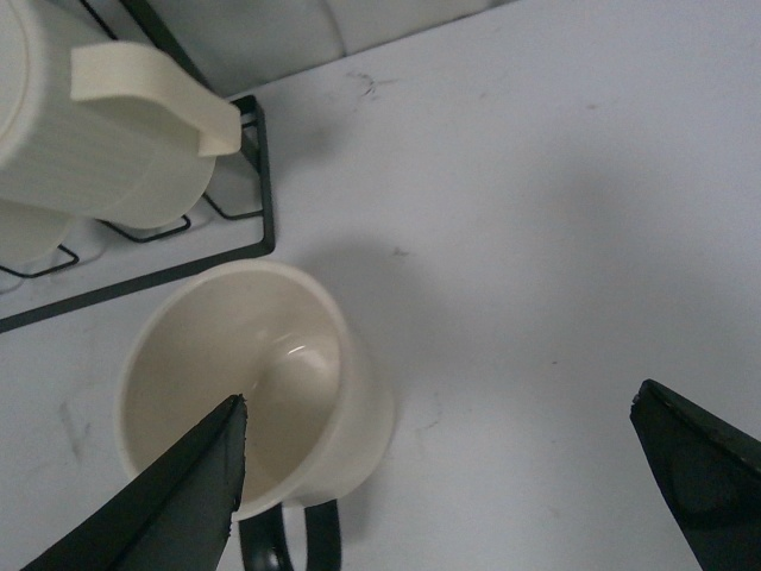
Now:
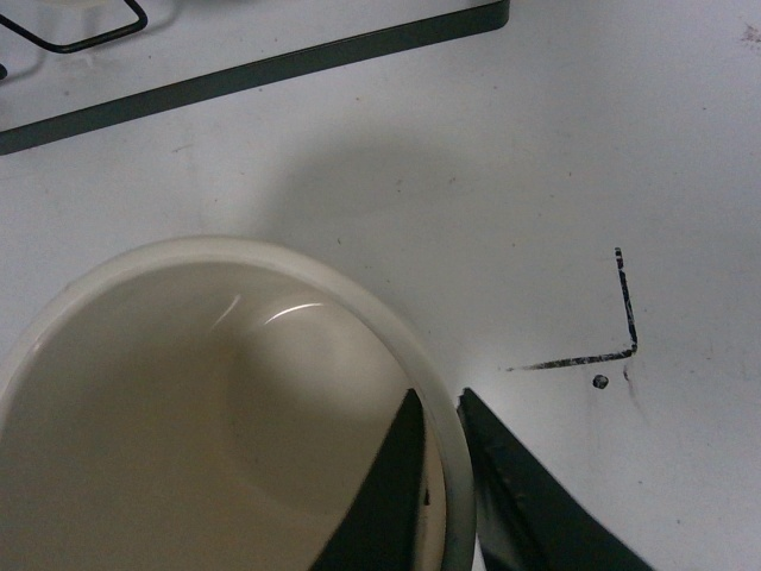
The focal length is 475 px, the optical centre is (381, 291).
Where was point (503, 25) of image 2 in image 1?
[275, 250]
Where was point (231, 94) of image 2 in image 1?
[125, 296]
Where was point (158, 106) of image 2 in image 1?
[82, 304]
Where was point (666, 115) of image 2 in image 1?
[358, 295]
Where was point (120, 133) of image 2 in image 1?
[58, 321]
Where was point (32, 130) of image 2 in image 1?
[6, 322]
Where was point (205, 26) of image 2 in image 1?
[115, 259]
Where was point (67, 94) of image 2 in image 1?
[31, 300]
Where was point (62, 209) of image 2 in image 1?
[12, 370]
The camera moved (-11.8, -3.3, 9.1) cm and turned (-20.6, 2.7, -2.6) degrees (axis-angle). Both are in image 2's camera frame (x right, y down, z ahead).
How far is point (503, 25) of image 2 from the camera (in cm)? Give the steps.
Same point in image 1: (275, 250)
Lens distortion: small
With the camera's turn undone = (275, 250) rotated by (20.6, -2.7, 2.6) degrees = (245, 56)
Disparity in x = 245 − 503 = -258 px
Pixels from centre = 245 − 381 = -136 px
Depth = (focal length × move right − pixels from centre × move ahead) / disparity = (475 × (-11.8) − (-136) × 9.1) / (-258) = (-5605 − (-1237.6)) / (-258) = -4367.4 / (-258) = 16.9 cm
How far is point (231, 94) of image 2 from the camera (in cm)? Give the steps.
Same point in image 1: (125, 296)
Lens distortion: small
With the camera's turn undone = (125, 296) rotated by (20.6, -2.7, 2.6) degrees = (80, 102)
Disparity in x = 80 − 231 = -151 px
Pixels from centre = 80 − 381 = -301 px
Depth = (focal length × move right − pixels from centre × move ahead) / disparity = (475 × (-11.8) − (-301) × 9.1) / (-151) = (-5605 − (-2739.1)) / (-151) = -2865.9 / (-151) = 19.0 cm
